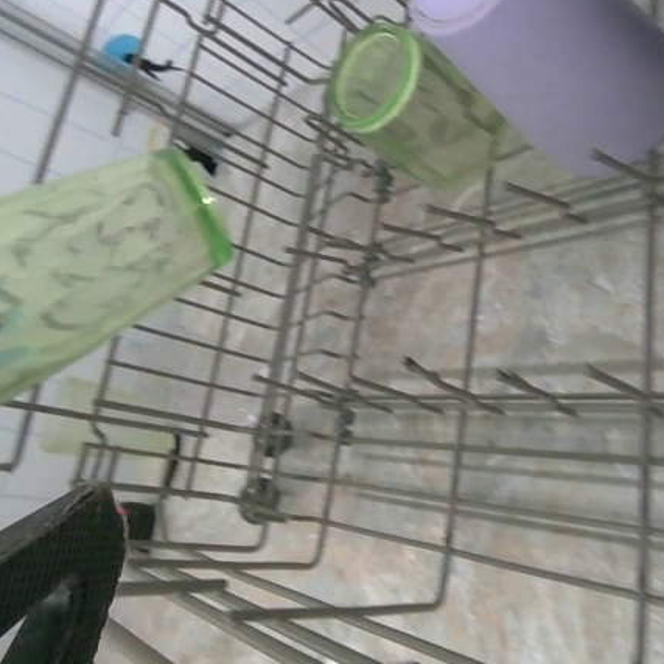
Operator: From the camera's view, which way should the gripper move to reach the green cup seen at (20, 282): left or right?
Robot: Left
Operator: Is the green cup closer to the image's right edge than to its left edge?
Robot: No
